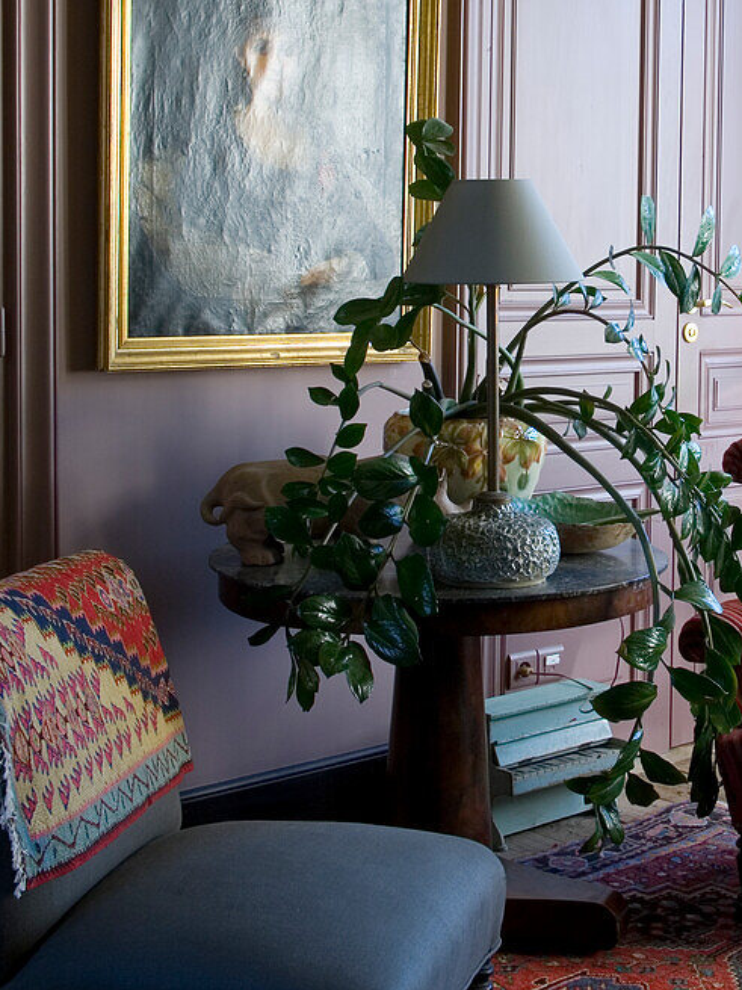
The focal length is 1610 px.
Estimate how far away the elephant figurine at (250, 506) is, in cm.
288.5
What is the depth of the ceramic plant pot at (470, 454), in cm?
284.0
